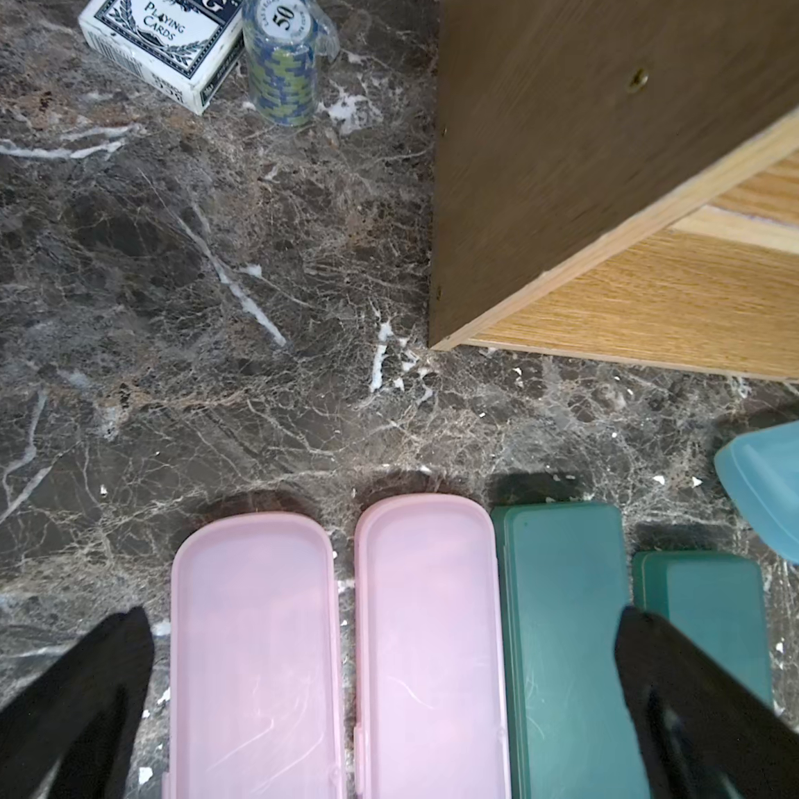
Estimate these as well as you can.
The gap between the jaw tips and the green case near 559,543 is about 18 cm.
